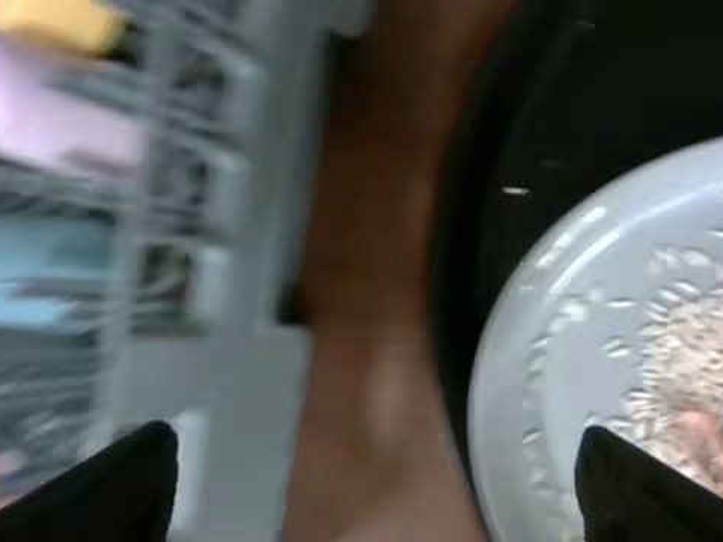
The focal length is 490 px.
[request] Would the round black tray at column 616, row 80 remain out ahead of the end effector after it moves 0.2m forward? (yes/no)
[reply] no
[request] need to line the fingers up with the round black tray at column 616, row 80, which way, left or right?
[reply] right
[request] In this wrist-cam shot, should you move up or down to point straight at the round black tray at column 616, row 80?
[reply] up
